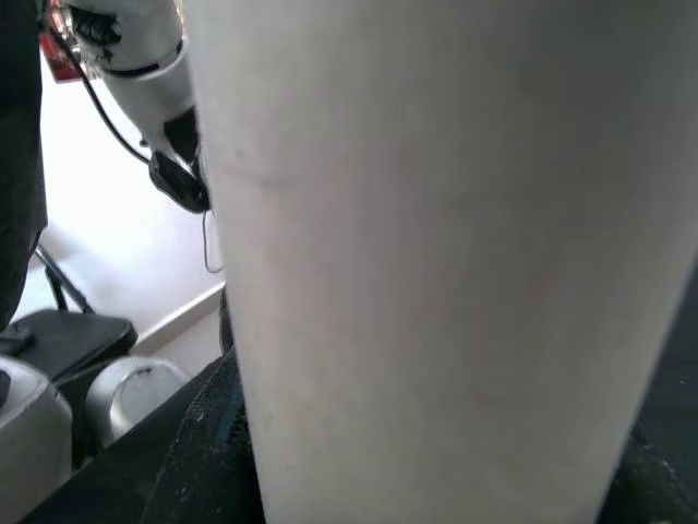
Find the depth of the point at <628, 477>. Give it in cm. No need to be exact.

Approximately 6 cm

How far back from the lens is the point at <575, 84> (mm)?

Approximately 42 mm

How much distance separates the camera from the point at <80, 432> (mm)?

Approximately 378 mm

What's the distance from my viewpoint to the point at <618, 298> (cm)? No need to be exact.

Approximately 5 cm

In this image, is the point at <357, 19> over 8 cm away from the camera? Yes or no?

No

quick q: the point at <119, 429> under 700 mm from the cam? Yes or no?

Yes

